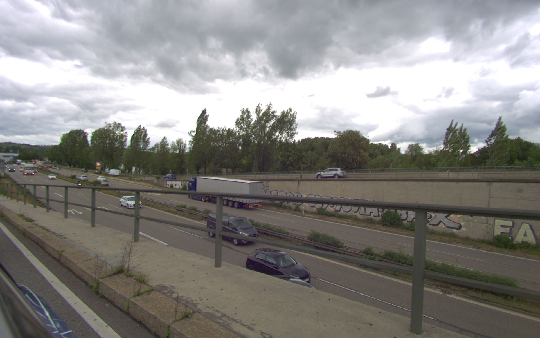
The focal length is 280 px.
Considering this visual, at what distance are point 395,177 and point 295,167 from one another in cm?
1966

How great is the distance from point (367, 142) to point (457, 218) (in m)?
19.6

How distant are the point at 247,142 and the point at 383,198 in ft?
124

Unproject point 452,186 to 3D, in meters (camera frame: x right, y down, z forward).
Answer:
(18.89, 1.80, 28.32)

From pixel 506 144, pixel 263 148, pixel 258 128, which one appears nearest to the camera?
pixel 506 144

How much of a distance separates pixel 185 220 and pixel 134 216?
6655 mm

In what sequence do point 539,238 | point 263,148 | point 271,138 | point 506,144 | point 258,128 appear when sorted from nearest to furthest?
point 539,238 → point 506,144 → point 263,148 → point 271,138 → point 258,128

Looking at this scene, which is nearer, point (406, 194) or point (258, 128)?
point (406, 194)

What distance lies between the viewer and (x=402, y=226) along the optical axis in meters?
31.1

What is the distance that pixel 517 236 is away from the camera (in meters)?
25.0

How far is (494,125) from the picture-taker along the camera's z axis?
34884 millimetres

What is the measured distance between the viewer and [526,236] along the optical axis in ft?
80.9

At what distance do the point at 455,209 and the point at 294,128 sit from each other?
45.6m

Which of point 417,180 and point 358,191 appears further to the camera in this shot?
point 358,191

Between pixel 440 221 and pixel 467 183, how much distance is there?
450 cm

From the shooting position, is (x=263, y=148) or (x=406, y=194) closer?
(x=406, y=194)

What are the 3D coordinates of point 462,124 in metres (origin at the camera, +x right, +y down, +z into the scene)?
(30.05, -6.51, 42.80)

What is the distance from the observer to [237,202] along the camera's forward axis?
136 feet

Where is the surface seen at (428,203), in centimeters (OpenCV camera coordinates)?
(1724, 360, 2969)

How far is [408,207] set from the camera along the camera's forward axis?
1220 inches

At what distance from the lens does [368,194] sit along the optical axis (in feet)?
111

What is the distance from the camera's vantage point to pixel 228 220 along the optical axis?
83.4ft

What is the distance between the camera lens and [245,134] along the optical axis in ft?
205
